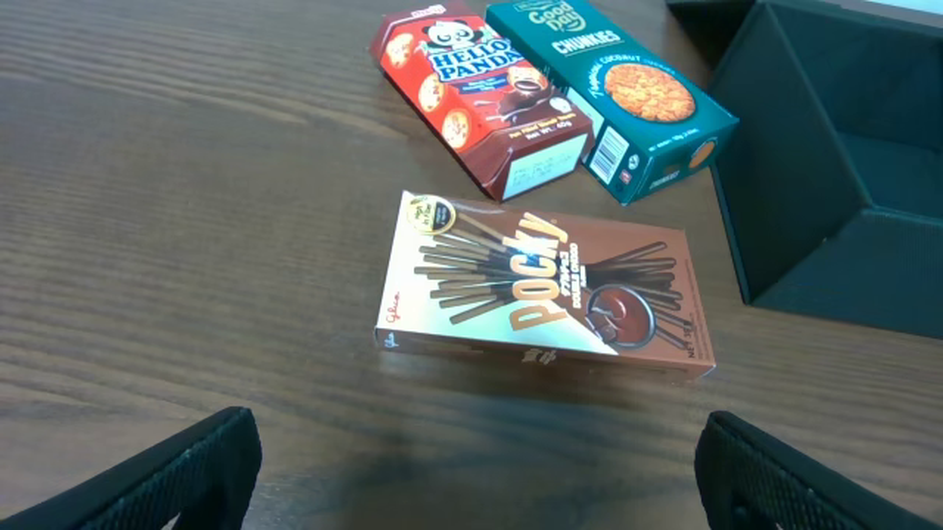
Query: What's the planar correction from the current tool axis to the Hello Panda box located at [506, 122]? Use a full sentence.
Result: Aligning the claw with the Hello Panda box located at [506, 122] in the gripper's own frame takes 1.7 cm right and 3.0 cm up.
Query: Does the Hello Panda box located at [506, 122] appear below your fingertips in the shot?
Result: No.
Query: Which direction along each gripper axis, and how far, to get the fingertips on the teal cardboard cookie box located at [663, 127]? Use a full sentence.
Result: Using the gripper's own axes, the move from the fingertips to the teal cardboard cookie box located at [663, 127] is 10.5 cm right, 2.5 cm up and 20.2 cm forward.
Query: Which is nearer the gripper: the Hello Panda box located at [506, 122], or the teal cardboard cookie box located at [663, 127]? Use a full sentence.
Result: Of the Hello Panda box located at [506, 122] and the teal cardboard cookie box located at [663, 127], the one closer to the gripper's fingertips is the Hello Panda box.
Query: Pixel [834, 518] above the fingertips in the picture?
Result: No.
